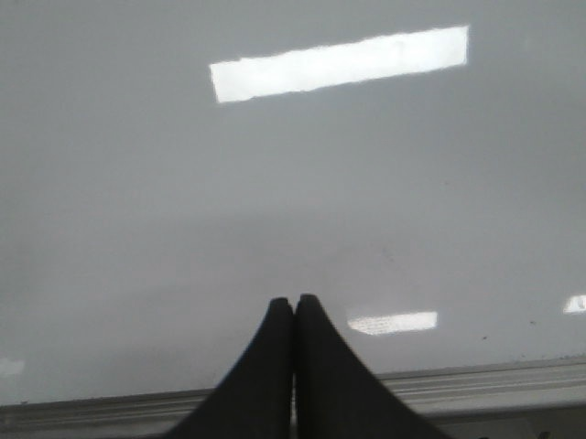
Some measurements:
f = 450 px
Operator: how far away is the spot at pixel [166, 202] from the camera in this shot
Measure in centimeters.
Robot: I'd estimate 22.4 centimeters.
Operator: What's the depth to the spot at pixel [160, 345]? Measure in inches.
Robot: About 8.5 inches from the camera.
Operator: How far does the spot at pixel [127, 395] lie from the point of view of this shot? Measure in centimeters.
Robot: I'd say 21.1 centimeters.
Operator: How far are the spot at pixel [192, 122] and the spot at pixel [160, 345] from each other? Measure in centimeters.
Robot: Straight line: 11.1 centimeters.
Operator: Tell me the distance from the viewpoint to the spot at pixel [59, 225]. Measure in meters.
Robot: 0.225 meters.
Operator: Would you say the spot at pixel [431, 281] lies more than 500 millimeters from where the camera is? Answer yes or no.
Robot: no
